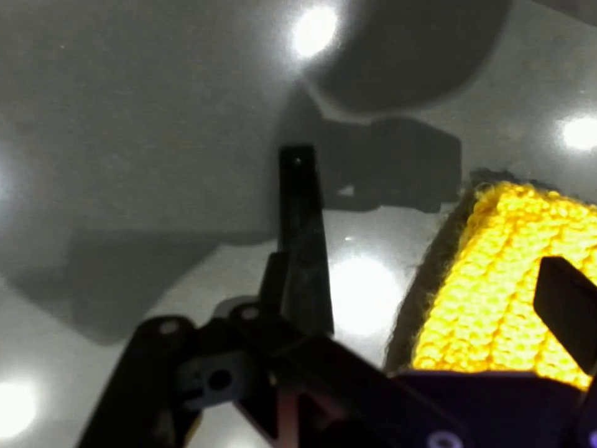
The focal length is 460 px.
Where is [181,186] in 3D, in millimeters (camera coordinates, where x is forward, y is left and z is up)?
(212, 53, 17)

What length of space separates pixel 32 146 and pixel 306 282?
13.4 centimetres

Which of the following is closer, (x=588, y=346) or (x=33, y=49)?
(x=588, y=346)

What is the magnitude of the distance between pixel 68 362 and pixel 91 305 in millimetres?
29

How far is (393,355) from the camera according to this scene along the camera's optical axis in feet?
0.752

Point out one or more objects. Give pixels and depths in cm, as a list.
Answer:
- black serving spoon [300, 205]: 21.2 cm

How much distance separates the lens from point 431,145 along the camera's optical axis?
0.216m

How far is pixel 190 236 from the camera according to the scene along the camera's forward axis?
216mm

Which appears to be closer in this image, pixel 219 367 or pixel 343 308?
pixel 219 367

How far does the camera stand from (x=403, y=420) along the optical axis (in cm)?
7.2

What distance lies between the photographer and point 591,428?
0.068 meters

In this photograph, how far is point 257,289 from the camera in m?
0.221

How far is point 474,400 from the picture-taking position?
87 millimetres

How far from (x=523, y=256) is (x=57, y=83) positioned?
21.8 centimetres

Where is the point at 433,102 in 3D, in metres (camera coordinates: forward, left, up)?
(0.213, -0.064, 0.058)

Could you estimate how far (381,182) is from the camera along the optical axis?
0.712 feet

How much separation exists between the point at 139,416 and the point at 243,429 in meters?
0.159
